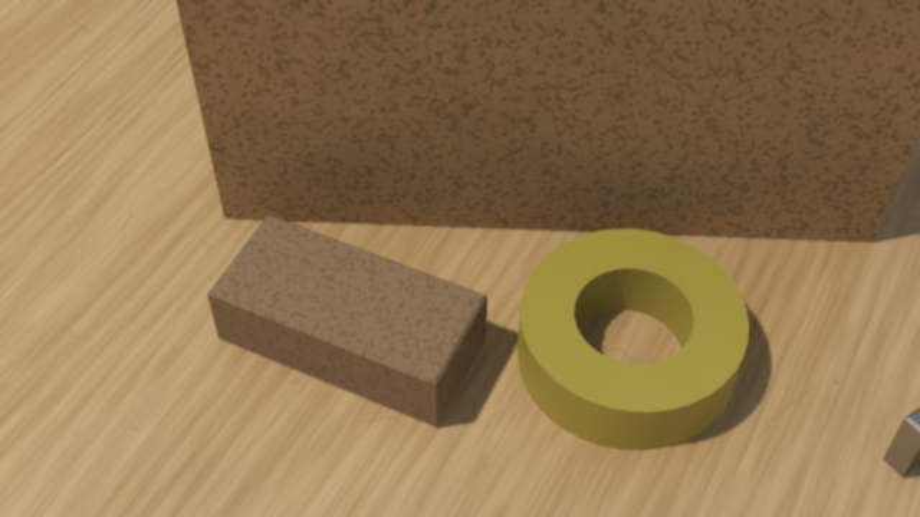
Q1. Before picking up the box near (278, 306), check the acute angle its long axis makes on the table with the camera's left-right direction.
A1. 25 deg.

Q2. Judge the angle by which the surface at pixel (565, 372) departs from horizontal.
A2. 0 deg.

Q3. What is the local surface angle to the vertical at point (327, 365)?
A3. 0 deg.

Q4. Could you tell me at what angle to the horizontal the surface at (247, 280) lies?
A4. 0 deg.

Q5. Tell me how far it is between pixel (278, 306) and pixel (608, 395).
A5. 3.6 inches.

